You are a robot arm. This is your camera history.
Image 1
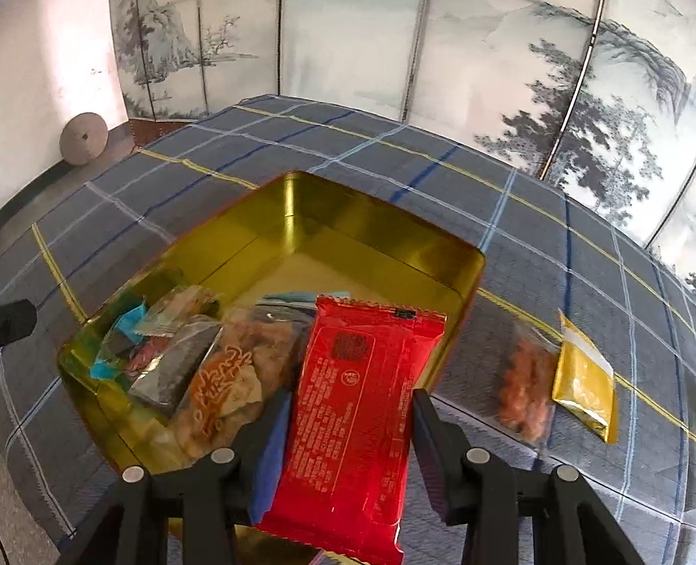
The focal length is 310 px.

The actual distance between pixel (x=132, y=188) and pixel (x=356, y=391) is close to 38.9 cm.
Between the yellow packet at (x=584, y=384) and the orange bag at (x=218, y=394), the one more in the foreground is the orange bag.
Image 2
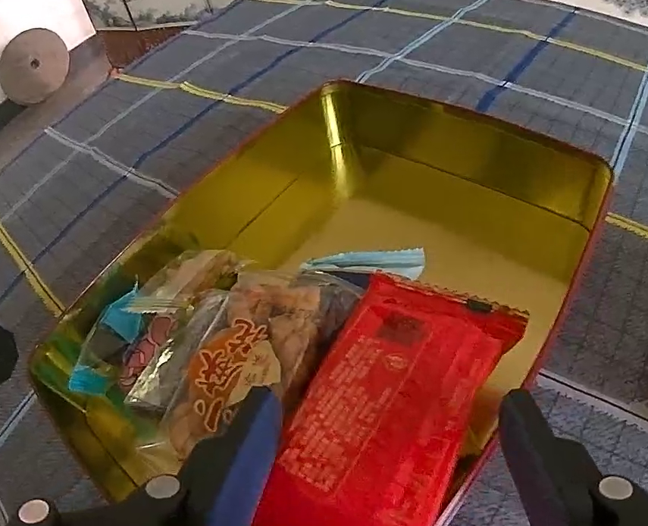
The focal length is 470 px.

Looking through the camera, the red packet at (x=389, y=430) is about 12.0 cm away.
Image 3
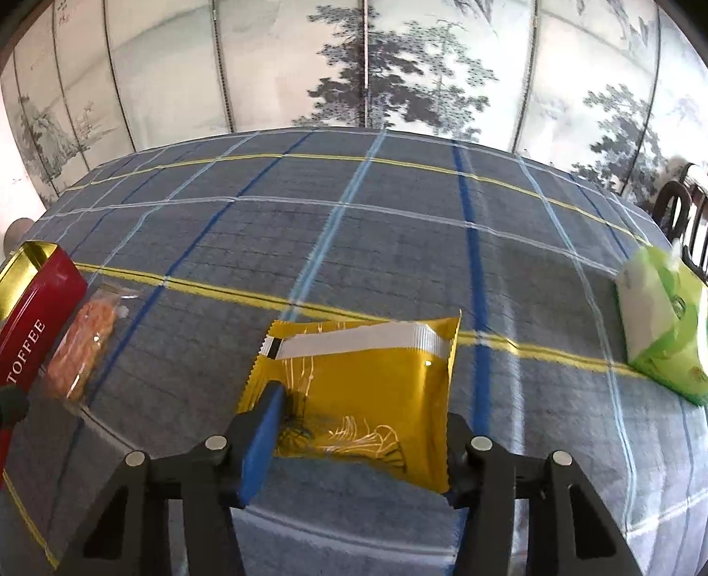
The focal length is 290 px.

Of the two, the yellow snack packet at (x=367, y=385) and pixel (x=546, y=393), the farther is pixel (x=546, y=393).
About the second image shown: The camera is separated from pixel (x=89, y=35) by 257.0 cm.
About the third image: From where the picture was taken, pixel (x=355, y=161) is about 29.6 cm away.
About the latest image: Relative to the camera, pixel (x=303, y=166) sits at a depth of 28.9 cm.
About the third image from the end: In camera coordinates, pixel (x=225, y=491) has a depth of 5.9 cm.
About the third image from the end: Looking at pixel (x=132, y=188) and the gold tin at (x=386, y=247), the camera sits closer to the gold tin at (x=386, y=247).
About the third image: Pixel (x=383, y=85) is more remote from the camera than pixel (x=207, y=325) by 53.0 cm.
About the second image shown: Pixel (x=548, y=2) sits 43.5 cm from the camera.
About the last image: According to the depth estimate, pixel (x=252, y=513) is 8.4 cm from the camera.
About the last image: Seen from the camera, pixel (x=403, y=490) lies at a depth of 9.3 cm.
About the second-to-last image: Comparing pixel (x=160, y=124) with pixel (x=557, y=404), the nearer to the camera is pixel (x=557, y=404).
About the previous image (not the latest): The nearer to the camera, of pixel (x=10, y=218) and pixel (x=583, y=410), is pixel (x=583, y=410).
